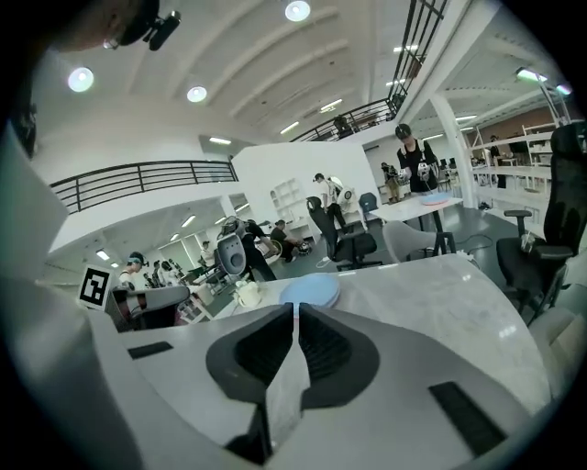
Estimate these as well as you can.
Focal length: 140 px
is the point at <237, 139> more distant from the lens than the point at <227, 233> Yes
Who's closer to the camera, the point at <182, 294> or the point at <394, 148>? Between the point at <182, 294> and the point at <394, 148>, the one closer to the camera is the point at <182, 294>.
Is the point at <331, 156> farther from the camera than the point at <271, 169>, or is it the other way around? Measured from the camera, the farther of the point at <331, 156> and the point at <271, 169> is the point at <271, 169>.
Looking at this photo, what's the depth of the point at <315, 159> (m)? The point at <315, 159> has a depth from the camera of 3.45 metres.
